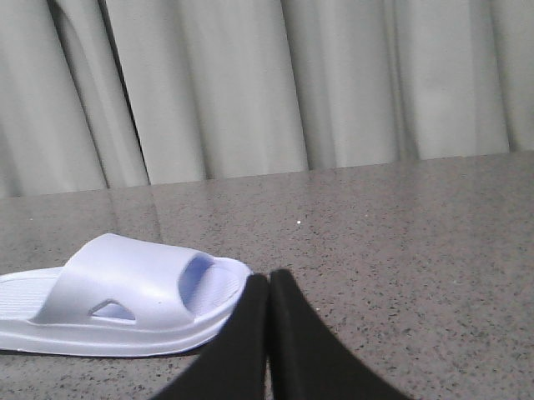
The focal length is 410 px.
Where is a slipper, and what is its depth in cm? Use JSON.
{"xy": [127, 297], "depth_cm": 26.5}
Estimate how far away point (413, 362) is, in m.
0.234
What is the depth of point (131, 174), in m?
0.677
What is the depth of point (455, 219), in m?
0.406
